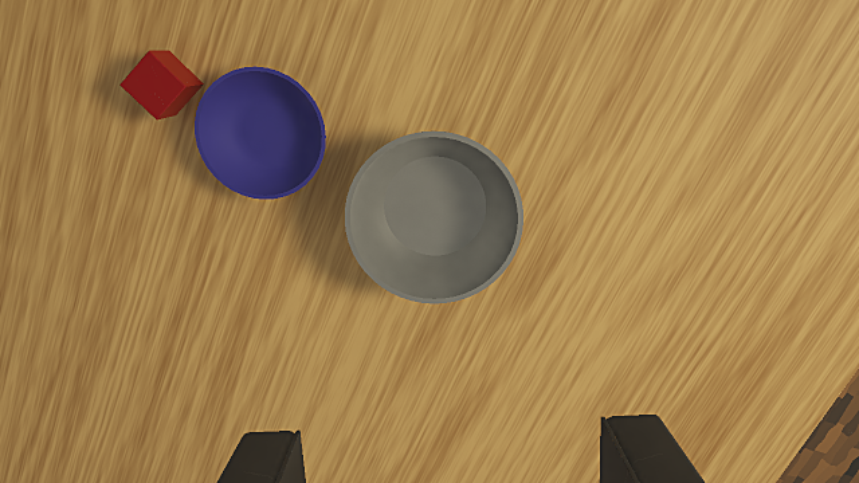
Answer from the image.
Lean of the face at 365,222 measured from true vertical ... 29 deg
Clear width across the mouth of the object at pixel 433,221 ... 122 mm
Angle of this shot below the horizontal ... 72 deg
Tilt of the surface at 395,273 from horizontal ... 66 deg
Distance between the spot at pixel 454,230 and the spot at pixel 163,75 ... 242 mm
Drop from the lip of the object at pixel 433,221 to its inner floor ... 42 mm
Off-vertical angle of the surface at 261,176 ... 45 deg
